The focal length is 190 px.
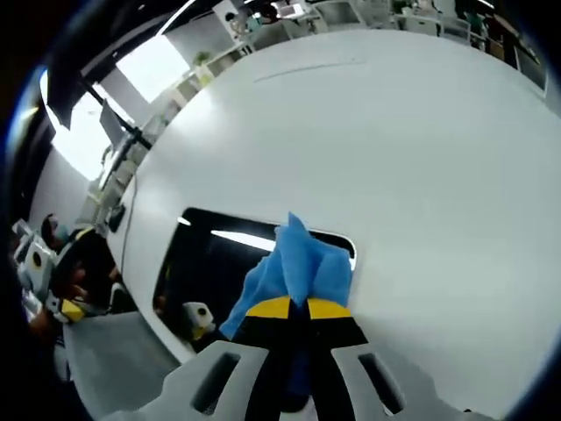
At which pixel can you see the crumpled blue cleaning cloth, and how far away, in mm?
(298, 267), 109 mm

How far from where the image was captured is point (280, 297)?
99 millimetres

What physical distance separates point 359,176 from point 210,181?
0.638 feet

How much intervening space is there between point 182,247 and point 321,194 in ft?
0.58

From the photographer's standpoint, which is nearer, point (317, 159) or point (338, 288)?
point (338, 288)

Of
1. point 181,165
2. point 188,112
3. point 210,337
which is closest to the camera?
point 210,337

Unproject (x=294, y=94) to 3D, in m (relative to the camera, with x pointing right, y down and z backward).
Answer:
(0.009, -0.213, -0.278)

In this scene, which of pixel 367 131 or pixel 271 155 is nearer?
pixel 367 131

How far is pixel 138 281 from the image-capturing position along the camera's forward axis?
0.22 metres

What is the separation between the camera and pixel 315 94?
0.26 metres

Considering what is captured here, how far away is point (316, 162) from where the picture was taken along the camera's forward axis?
186mm

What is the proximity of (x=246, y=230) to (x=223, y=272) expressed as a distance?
0.05 m

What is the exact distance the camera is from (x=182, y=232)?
0.21 m

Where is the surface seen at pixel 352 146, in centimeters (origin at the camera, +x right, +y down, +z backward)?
(6.7, -7.2, -17.8)

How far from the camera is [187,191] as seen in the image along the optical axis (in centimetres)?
25.8

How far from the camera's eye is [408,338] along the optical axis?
3.49 inches

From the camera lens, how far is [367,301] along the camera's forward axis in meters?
0.11

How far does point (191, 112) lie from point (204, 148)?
0.35 meters
